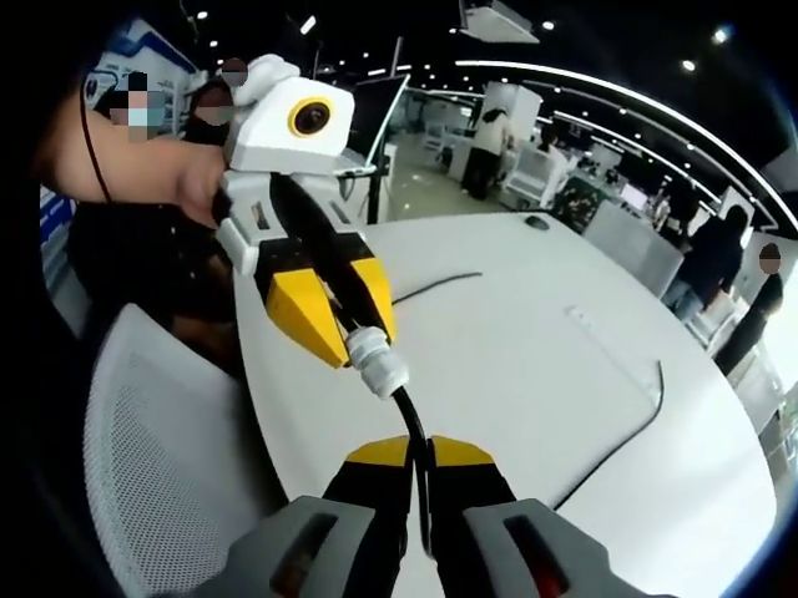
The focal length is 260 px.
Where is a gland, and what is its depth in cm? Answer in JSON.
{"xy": [374, 360], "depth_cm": 11.1}
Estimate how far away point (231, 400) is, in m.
0.28
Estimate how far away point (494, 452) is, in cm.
26.9
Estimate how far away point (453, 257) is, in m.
0.58
